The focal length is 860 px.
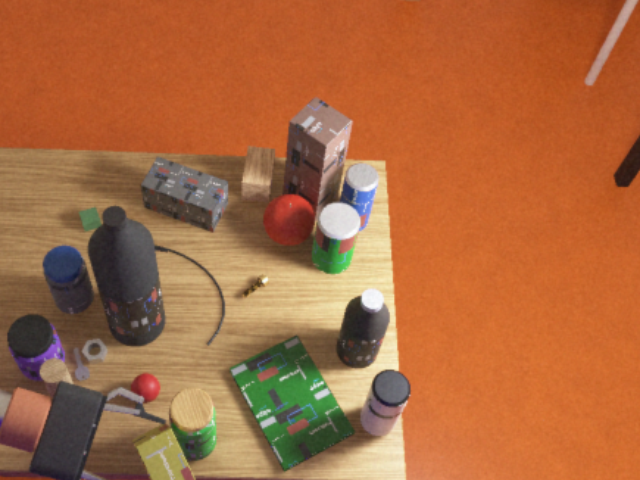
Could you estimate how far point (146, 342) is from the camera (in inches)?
51.58

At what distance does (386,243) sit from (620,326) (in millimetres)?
1069

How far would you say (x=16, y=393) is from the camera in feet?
3.411

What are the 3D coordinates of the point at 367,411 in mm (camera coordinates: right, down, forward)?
(66, 241, 1231)

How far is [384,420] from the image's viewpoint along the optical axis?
1215mm

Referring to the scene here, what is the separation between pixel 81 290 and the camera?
1.280 metres

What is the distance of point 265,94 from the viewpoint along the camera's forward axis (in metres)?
2.550

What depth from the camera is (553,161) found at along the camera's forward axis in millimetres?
2514

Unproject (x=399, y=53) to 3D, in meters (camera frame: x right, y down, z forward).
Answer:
(0.246, -0.578, 2.676)

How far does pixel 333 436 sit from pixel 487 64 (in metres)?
1.720

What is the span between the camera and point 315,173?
1.342 m

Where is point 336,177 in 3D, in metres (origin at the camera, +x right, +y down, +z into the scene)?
(0.026, -0.102, 1.401)

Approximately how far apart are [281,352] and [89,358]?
29.0 centimetres

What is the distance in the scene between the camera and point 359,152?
8.111ft

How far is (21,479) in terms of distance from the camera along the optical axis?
6.345 feet
